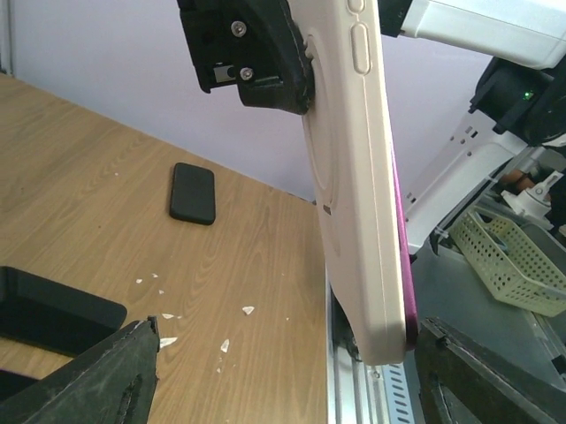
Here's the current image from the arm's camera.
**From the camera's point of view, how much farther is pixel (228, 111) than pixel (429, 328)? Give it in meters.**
0.640 m

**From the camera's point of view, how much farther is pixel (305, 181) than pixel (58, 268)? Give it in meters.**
0.397 m

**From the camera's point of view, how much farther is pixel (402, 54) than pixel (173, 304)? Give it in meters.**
0.193 m

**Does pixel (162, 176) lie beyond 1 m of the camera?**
No

